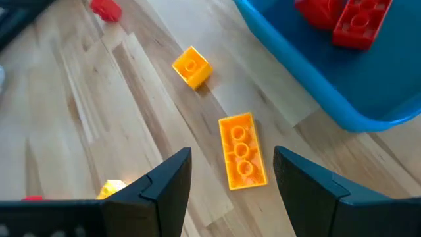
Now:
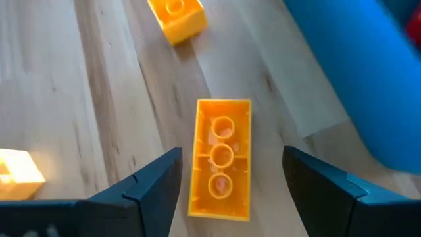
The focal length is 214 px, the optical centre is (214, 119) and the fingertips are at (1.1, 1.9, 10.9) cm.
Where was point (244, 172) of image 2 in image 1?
[257, 157]
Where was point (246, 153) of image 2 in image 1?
[256, 145]
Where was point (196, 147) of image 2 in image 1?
[224, 148]
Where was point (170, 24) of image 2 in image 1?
[190, 78]
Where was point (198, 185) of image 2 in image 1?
[232, 171]
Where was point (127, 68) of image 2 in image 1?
[169, 112]
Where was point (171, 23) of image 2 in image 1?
[190, 77]
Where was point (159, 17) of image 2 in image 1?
[182, 75]
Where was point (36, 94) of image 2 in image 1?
[116, 143]
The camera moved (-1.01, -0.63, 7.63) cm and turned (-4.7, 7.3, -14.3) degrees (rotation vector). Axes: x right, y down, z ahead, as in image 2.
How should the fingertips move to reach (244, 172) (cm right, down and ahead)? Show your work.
Same point in image 1: (257, 157)
Lens distortion: small
Corrected for the turn = (257, 157) rotated by (4.7, -7.3, 14.3) degrees = (221, 145)
Shift in y = 145 - 172 = -27 px
Pixels from centre = 145 - 119 = 26 px
Depth = (focal length × move down - pixels from centre × move ahead) / shift = (214 × (-0.63) - 26 × 7.63) / (-27) = (-134.82 - 198.38) / (-27) = -333.2 / (-27) = 12.3 cm
Right of the camera = (x - centre x) × depth / focal length = (244 - 214) × 12.3 / 214 = 1.7 cm
Down from the camera = (y - centre y) × depth / focal length = (172 - 119) × 12.3 / 214 = 3.0 cm
From the fingertips = (right, down, depth) - fingertips = (1.7, 3.0, 12.3) - (1.1, 1.9, 10.9) = (0.6, 1.1, 1.4) cm
Between the fingers? maybe
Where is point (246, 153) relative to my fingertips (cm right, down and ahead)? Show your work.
Same point in image 1: (256, 145)
Lens distortion: small
Corrected for the turn = (256, 145) rotated by (4.7, -7.3, 14.3) degrees = (223, 133)
Shift in x = 223 - 246 = -23 px
Pixels from centre = 223 - 214 = 9 px
Depth = (focal length × move right - pixels from centre × move ahead) / shift = (214 × (-1.01) - 9 × 7.63) / (-23) = (-216.14 - 68.67) / (-23) = -284.81 / (-23) = 12.4 cm
Right of the camera = (x - centre x) × depth / focal length = (246 - 214) × 12.4 / 214 = 1.9 cm
Down from the camera = (y - centre y) × depth / focal length = (153 - 119) × 12.4 / 214 = 2.0 cm
From the fingertips = (right, down, depth) - fingertips = (1.9, 2.0, 12.4) - (1.1, 1.9, 10.9) = (0.8, 0.1, 1.5) cm
Between the fingers? maybe
